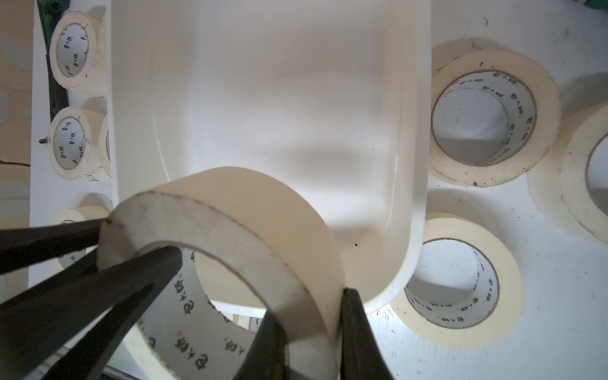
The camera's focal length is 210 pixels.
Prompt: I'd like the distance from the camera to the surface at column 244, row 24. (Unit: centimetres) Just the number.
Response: 29.4

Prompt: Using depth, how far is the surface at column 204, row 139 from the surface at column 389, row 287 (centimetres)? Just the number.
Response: 29.6

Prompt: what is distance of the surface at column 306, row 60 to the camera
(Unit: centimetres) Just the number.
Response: 27.1

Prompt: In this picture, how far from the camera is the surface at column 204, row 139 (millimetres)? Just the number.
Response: 313

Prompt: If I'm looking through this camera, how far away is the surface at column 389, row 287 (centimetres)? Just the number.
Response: 16.4

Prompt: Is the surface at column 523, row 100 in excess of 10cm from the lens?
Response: yes

